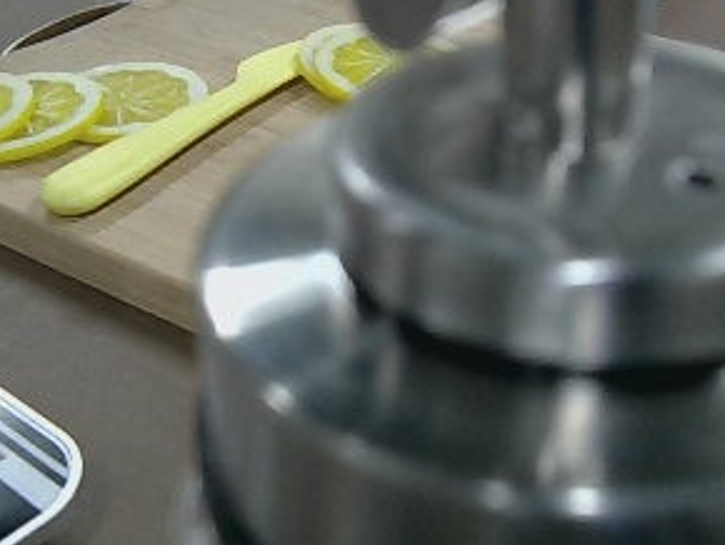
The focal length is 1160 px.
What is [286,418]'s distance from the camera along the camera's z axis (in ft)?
0.572

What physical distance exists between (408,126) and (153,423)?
0.148 meters

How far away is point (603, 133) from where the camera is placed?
0.175 metres

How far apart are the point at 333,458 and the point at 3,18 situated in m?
0.422

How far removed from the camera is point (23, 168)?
0.382 metres

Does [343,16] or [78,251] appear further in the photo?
[343,16]

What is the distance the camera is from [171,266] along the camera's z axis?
336 millimetres

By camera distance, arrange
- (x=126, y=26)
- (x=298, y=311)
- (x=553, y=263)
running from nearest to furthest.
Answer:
(x=553, y=263)
(x=298, y=311)
(x=126, y=26)

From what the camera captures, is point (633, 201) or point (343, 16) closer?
point (633, 201)

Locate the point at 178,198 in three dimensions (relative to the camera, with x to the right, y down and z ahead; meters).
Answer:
(-0.058, -0.023, 0.367)

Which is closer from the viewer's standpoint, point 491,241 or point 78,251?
point 491,241

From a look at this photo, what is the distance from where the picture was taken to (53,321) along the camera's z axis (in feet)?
1.129

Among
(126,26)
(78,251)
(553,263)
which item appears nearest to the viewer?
(553,263)

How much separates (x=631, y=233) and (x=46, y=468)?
0.154 meters

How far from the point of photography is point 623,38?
0.163 metres

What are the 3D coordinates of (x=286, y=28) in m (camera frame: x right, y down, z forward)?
(-0.031, -0.100, 0.475)

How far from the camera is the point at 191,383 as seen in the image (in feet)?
1.050

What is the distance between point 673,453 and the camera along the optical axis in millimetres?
166

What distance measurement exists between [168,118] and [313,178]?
0.634 feet

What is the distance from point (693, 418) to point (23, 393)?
20.5 centimetres

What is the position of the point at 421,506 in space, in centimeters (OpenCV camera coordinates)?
(0.8, 3.3, 16.4)

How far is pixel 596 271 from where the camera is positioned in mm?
164

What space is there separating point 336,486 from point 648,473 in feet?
0.148
